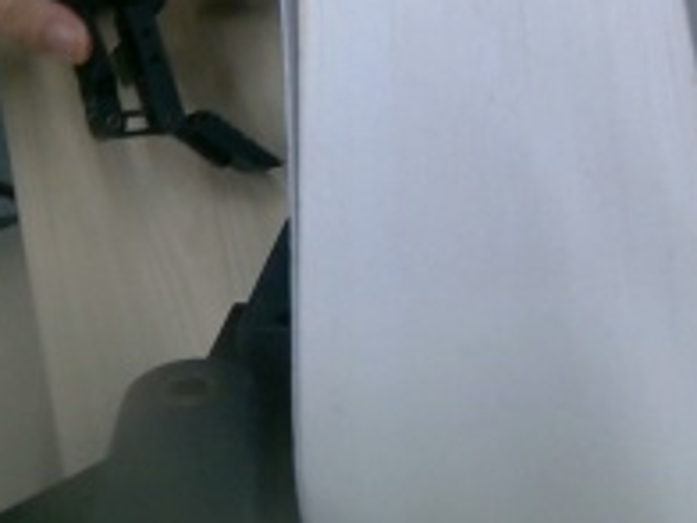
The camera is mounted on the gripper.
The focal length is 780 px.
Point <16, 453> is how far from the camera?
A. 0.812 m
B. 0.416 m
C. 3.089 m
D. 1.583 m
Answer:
B. 0.416 m
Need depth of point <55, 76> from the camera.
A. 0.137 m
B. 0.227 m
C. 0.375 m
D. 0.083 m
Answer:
C. 0.375 m
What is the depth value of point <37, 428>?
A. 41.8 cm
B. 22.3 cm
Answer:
A. 41.8 cm
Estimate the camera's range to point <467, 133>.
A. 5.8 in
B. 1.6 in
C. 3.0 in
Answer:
C. 3.0 in
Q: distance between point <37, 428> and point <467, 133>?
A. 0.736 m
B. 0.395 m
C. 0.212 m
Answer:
B. 0.395 m
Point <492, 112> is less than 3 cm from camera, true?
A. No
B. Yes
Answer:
A. No
